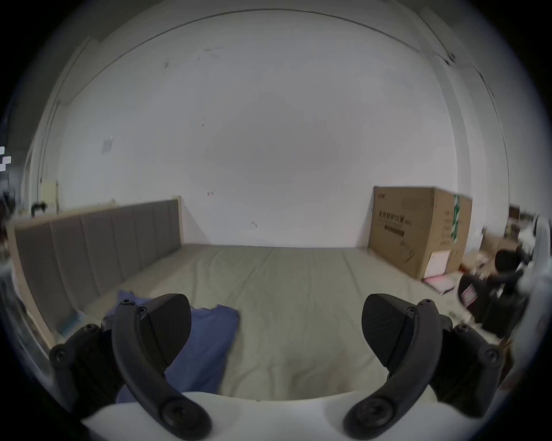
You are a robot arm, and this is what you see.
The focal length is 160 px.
Question: How long would a straight line from the surface at (305, 243) to the surface at (340, 190) be? Tell me briefly.
Answer: approx 47.6 centimetres

Question: How far from the camera would you say the surface at (304, 217) is? Tell me briefly.
Answer: About 117.5 centimetres.

Question: The surface at (340, 190) is less than 50 centimetres from camera, true?
Answer: No

Question: Estimate depth: the surface at (305, 243). Answer in a sentence.
Answer: I'd say 120.5 centimetres.

Question: Are the camera and the surface at (246, 169) less than 200 centimetres apart?
Answer: Yes

Question: From the camera, how far is the surface at (373, 189)? Tell me briefly.
Answer: Approximately 114.0 centimetres.

